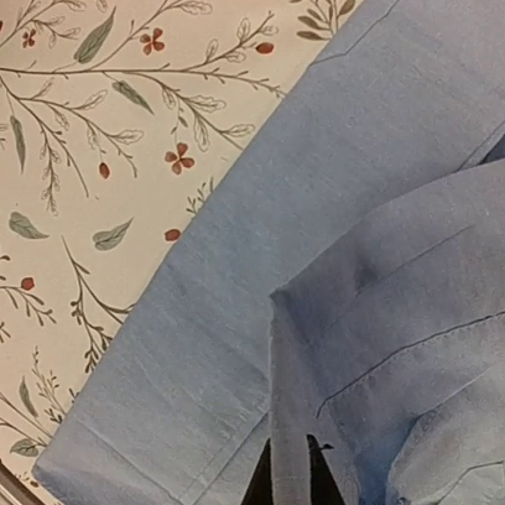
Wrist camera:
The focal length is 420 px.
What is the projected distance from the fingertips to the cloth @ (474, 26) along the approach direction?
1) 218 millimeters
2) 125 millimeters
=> 2)
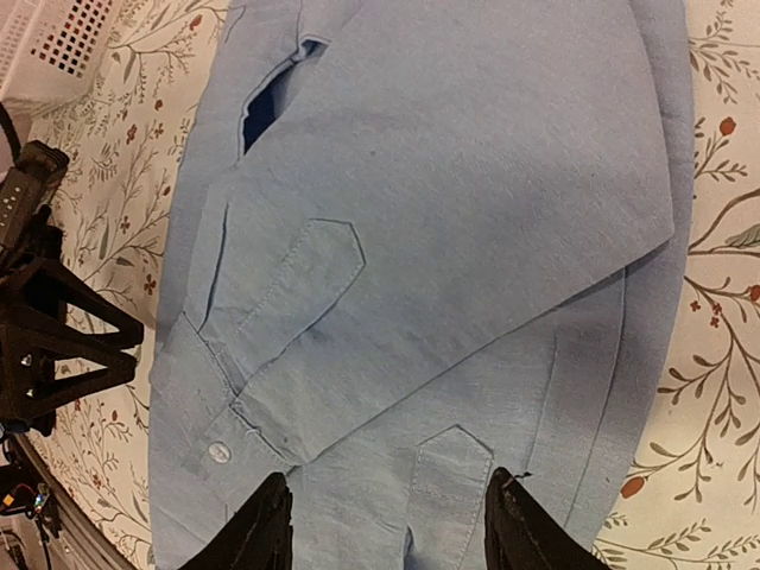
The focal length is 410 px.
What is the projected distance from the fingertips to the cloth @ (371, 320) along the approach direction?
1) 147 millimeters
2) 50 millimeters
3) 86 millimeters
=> 3)
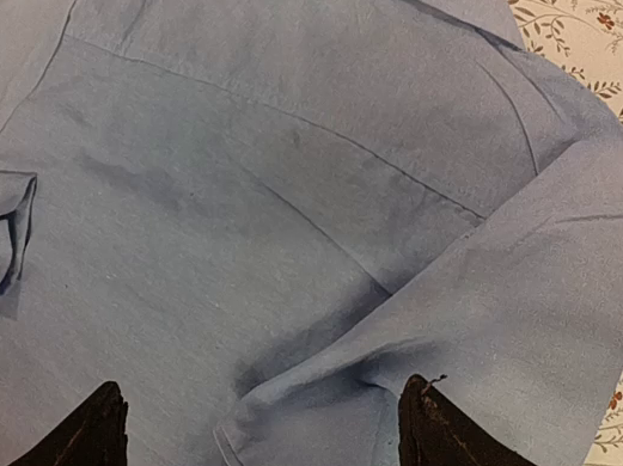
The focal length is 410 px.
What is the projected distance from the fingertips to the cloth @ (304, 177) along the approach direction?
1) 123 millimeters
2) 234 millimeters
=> 1)
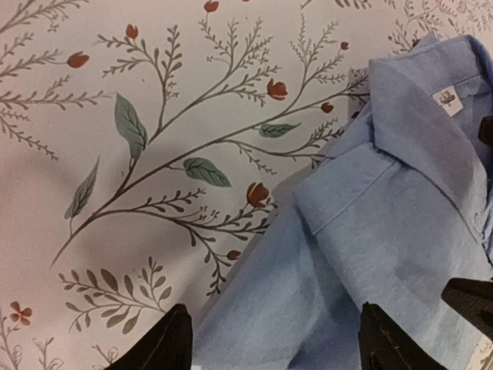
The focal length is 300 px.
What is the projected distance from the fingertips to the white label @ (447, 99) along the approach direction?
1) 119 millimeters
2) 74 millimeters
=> 1)
